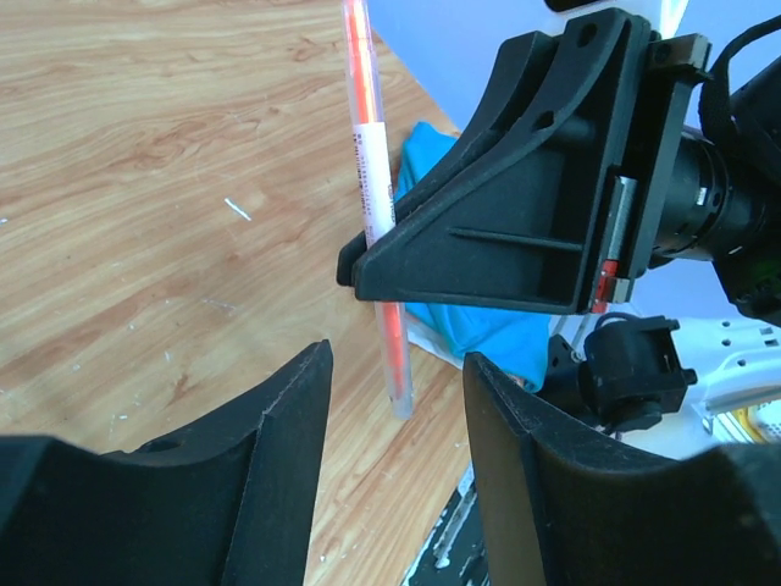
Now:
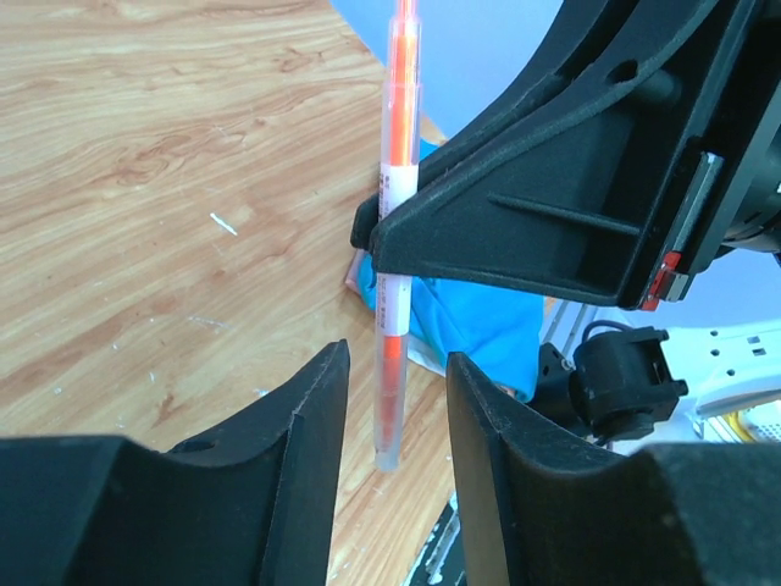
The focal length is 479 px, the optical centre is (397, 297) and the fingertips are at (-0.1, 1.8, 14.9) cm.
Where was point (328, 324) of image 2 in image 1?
[340, 310]
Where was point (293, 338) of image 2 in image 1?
[305, 323]
